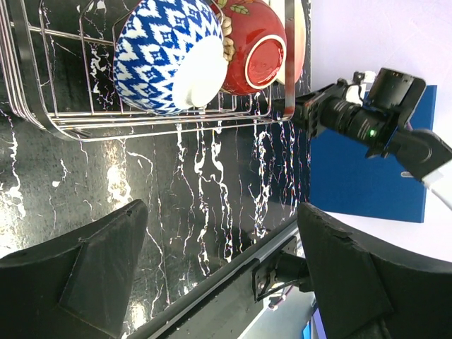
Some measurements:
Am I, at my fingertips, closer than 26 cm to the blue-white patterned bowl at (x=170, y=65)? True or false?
true
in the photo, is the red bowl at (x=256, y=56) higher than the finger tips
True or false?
true
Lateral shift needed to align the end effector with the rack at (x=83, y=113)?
left by 13.5 cm
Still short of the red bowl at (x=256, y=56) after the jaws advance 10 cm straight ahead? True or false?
true
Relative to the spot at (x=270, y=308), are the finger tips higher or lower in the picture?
higher
